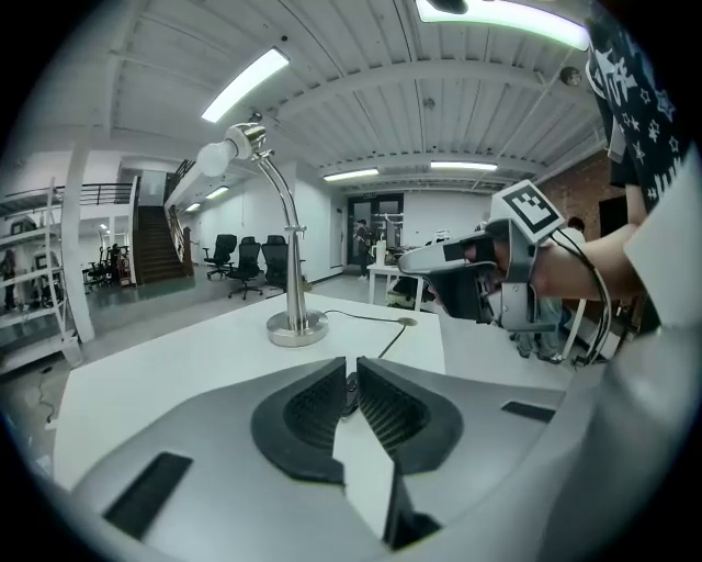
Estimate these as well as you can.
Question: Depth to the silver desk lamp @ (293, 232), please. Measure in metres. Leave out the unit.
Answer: 0.33

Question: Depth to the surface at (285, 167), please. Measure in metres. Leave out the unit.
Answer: 3.12

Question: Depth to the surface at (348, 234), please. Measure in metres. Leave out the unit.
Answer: 5.33

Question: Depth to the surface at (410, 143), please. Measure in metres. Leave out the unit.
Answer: 2.40

